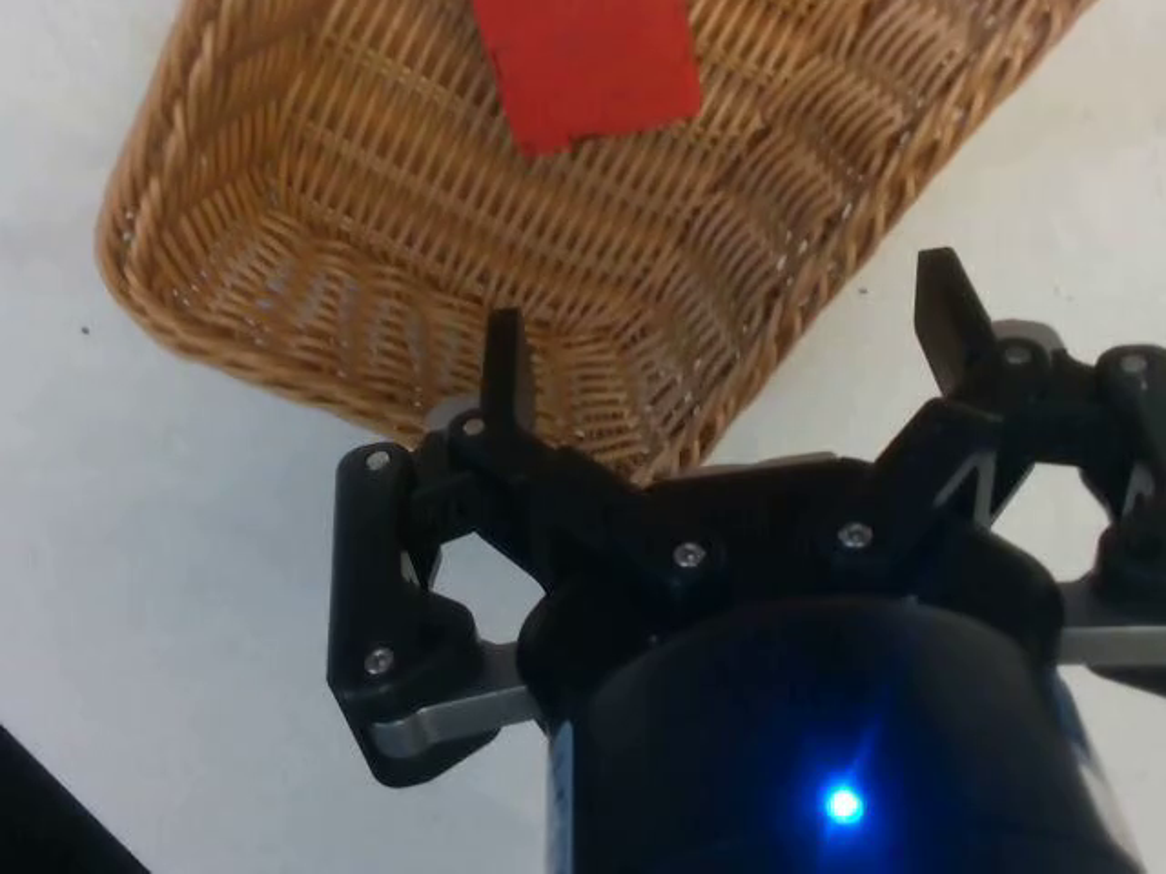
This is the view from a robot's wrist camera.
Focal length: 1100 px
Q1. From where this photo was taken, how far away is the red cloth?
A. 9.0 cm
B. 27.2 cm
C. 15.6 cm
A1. B

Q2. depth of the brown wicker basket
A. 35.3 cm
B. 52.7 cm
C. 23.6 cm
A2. A

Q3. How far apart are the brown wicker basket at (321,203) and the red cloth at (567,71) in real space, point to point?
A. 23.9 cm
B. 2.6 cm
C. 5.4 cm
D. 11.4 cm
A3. D

